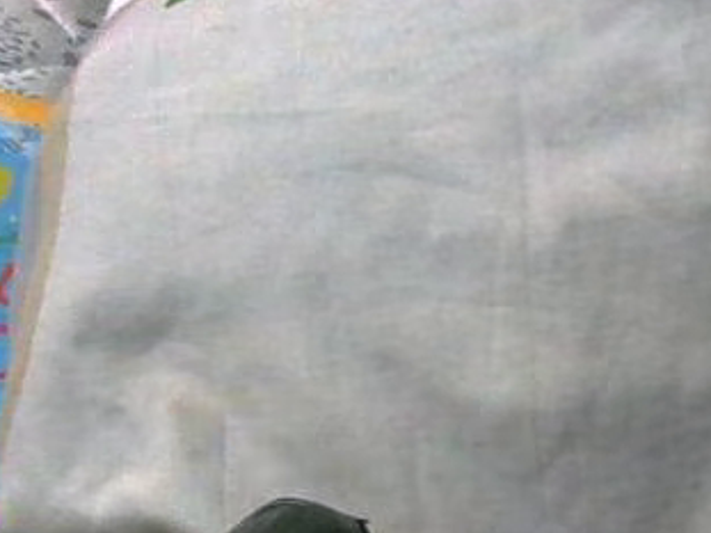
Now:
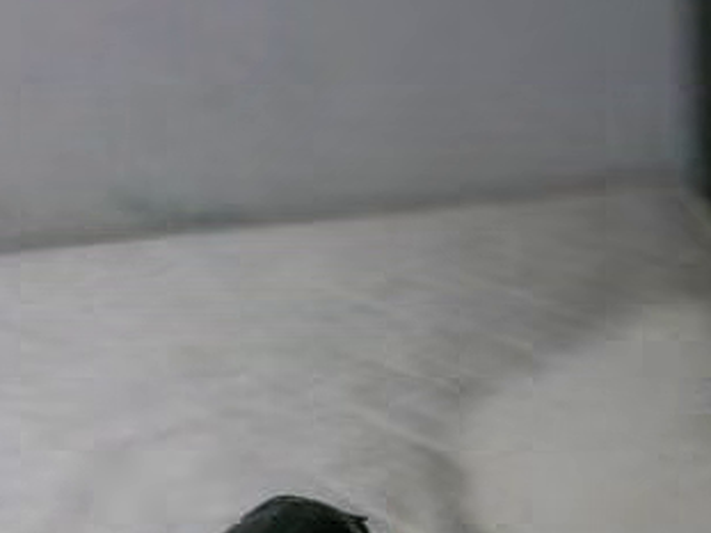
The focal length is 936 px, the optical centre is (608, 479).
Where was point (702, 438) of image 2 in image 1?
out of view
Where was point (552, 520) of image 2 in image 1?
out of view
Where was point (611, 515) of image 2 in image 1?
out of view
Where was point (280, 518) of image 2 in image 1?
on the gripper
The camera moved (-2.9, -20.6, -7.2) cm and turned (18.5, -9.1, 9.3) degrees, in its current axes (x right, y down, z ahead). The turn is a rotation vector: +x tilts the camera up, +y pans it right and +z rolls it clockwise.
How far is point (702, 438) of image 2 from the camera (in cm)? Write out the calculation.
Same point in image 1: out of view, so can't triangulate
Depth by eye ≈ 46.8 cm
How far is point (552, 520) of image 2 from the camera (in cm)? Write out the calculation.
Same point in image 1: out of view, so can't triangulate
Depth by eye ≈ 47.3 cm
